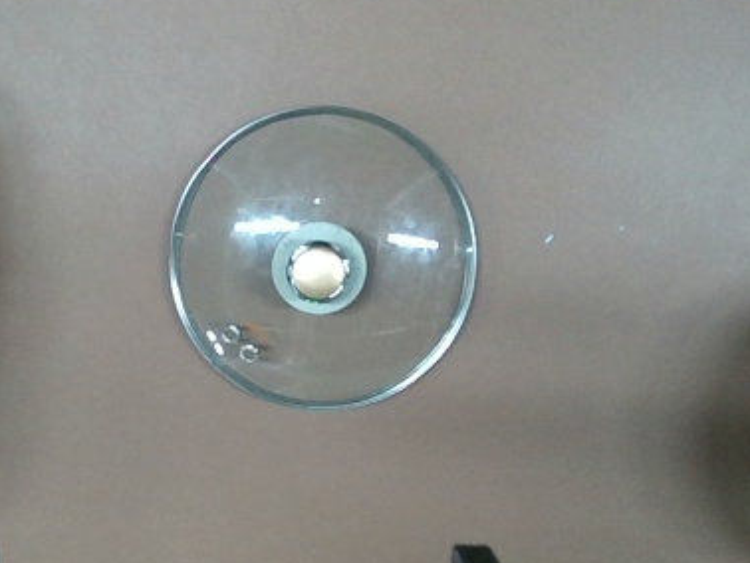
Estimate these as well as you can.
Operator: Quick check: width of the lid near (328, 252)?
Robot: 241 millimetres, roughly.
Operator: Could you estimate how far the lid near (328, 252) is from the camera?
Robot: About 562 millimetres.
